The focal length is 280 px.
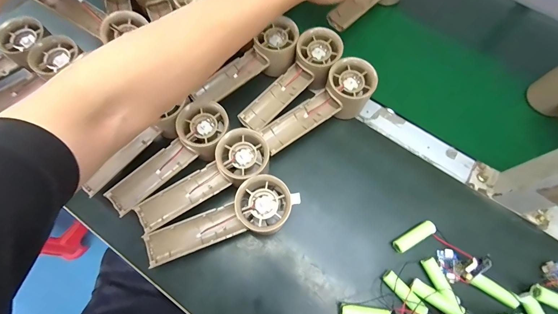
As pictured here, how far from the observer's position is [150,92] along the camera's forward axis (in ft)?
0.753

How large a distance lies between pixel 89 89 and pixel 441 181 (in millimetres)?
385

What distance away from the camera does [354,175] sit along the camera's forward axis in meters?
0.359

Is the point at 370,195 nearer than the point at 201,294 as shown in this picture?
No

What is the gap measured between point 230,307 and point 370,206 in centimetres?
19.8

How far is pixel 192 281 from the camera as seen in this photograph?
31.3 centimetres

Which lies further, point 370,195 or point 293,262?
point 370,195

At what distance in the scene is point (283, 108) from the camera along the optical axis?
351 mm

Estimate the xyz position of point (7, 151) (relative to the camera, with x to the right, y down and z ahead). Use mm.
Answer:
(-153, -3, 158)

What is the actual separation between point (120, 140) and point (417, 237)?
12.26 inches

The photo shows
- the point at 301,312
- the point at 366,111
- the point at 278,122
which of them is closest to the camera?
the point at 301,312

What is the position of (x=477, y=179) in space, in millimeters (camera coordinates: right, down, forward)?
(244, 27, 351)

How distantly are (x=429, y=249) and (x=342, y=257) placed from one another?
10.1cm

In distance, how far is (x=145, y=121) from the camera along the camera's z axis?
237 mm

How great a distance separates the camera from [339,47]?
0.354 metres

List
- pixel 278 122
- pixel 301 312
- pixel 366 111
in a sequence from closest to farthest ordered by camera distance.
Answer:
1. pixel 301 312
2. pixel 278 122
3. pixel 366 111

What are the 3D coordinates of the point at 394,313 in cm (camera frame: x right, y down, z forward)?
(11.8, 15.9, 28.8)

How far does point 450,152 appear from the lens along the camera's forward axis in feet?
1.200

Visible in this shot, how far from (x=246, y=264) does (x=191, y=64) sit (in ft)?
0.711

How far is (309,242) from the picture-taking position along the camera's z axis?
323 millimetres

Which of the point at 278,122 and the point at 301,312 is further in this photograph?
the point at 278,122

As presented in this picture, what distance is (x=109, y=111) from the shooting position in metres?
0.211

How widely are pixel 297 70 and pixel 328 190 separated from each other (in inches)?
6.24
